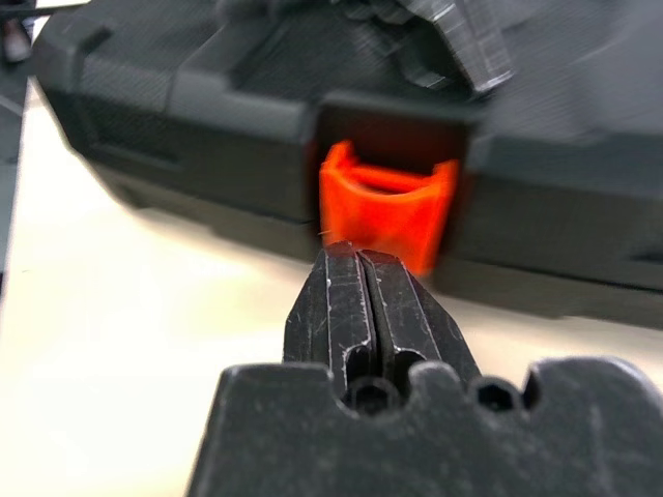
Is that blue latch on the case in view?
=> The latch is orange, not blue.
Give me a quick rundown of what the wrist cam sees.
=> A black hard plastic case with a bright orange latch sits on a pale surface. The dark gripper jaws are in the foreground, pointing toward the latch, and the background is a bit blurry.
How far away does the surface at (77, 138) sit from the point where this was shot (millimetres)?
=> about 134 millimeters
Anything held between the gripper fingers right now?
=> No, nothing held.
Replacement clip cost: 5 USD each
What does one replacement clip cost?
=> One replacement clip costs 5 USD.
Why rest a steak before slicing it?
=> Resting helps the meat hold on to its juices when you cut it.
